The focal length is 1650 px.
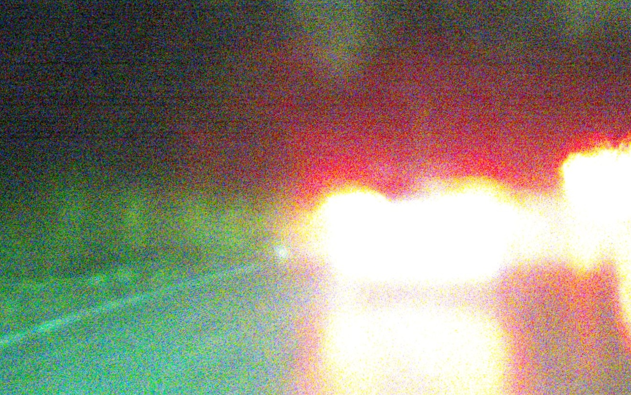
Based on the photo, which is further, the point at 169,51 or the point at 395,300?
the point at 169,51

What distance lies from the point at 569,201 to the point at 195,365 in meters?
26.9

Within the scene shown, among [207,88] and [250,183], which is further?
[250,183]

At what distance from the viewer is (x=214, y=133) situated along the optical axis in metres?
34.5

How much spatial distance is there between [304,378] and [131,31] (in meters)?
18.8

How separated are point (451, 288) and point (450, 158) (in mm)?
1322

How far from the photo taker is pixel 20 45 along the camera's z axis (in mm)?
27374

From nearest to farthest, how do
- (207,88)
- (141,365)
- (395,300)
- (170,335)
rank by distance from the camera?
1. (141,365)
2. (170,335)
3. (395,300)
4. (207,88)

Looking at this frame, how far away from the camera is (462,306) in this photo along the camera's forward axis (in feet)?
53.1

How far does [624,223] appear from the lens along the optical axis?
37.8 meters

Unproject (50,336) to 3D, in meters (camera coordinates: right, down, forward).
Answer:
(-2.23, 1.16, 13.90)

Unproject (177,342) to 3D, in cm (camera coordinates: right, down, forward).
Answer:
(-115, 120, 1380)

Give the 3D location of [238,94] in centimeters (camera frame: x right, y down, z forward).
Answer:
(-167, -223, 3586)

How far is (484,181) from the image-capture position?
1654 centimetres

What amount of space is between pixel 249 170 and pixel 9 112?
1305cm

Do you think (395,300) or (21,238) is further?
(21,238)

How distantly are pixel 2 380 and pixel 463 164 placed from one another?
689 cm

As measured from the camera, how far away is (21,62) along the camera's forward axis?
27.7m

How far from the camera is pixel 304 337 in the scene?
551 inches

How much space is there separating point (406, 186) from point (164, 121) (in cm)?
1860

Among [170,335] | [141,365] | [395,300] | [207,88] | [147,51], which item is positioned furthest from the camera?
[207,88]

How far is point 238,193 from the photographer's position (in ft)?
130

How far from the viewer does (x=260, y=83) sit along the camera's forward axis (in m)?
35.9
